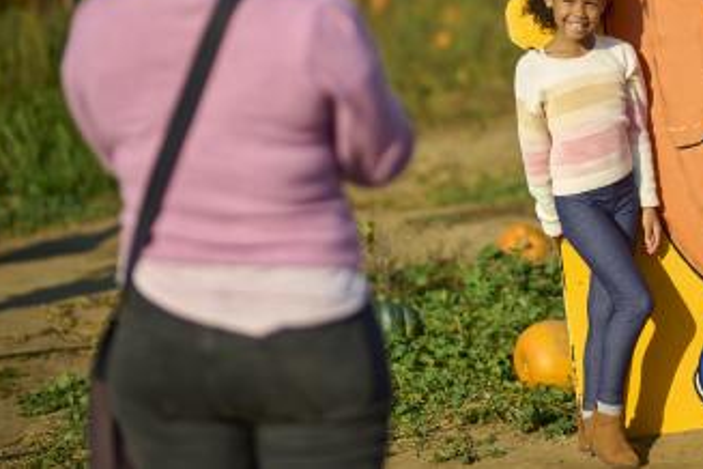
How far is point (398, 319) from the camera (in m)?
6.586
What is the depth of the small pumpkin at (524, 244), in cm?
743.8
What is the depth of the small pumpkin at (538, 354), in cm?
594.1
